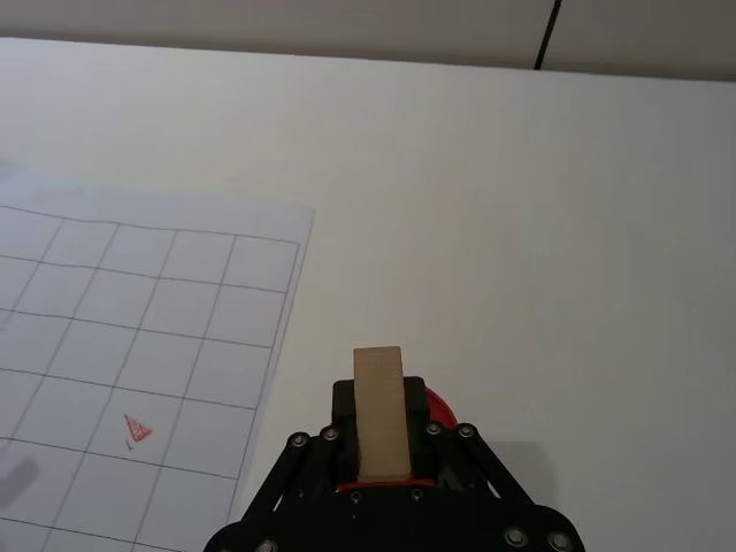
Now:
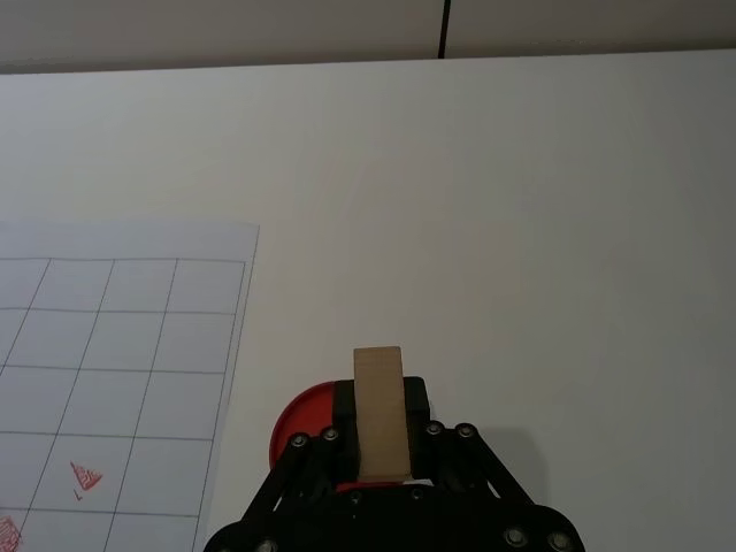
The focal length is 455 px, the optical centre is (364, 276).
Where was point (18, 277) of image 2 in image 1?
[89, 238]
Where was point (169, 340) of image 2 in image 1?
[222, 312]
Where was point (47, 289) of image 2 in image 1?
[114, 251]
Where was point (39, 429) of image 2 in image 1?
[99, 380]
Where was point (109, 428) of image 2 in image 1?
[162, 387]
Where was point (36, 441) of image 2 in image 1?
[95, 390]
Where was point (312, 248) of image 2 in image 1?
[365, 237]
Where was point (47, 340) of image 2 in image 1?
[111, 299]
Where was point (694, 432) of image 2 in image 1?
out of view
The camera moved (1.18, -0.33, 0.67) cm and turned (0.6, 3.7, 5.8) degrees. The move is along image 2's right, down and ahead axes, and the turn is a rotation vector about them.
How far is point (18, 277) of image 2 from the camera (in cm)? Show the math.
Match in image 1: (89, 238)
Lens distortion: small
With the camera's turn undone = (89, 238) rotated by (-0.6, -3.7, -5.8) degrees = (45, 272)
Shift in x = 45 - 18 = 27 px
Pixels from centre = 45 - 364 = -319 px
Depth = (focal length * move right - pixels from centre * move ahead) / shift = (455 * 1.18 - (-319) * 0.67) / 27 = (536.9 - (-213.73)) / 27 = 750.63 / 27 = 27.8 cm
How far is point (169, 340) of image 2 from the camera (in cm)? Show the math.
Match in image 1: (222, 312)
Lens distortion: small
With the camera's turn undone = (222, 312) rotated by (-0.6, -3.7, -5.8) degrees = (194, 334)
Shift in x = 194 - 169 = 25 px
Pixels from centre = 194 - 364 = -170 px
Depth = (focal length * move right - pixels from centre * move ahead) / shift = (455 * 1.18 - (-170) * 0.67) / 25 = (536.9 - (-113.9)) / 25 = 650.8 / 25 = 26.0 cm
